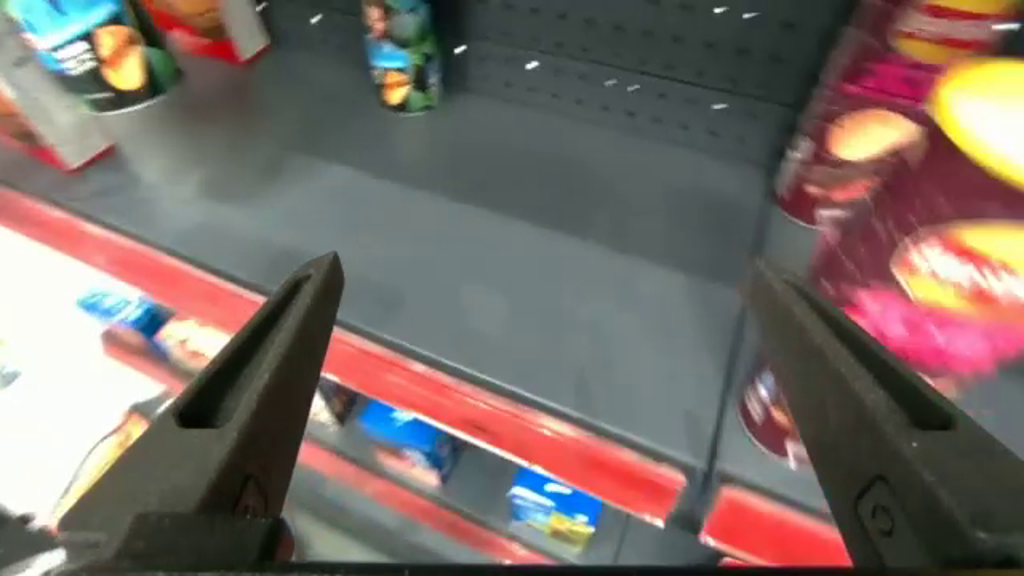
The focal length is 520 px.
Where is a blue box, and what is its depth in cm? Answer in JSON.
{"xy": [556, 509], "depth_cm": 52.5}
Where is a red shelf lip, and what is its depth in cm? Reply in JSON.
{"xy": [642, 485], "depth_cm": 29.9}
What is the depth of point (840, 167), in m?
0.366
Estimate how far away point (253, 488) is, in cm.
8.0
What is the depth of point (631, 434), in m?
0.302
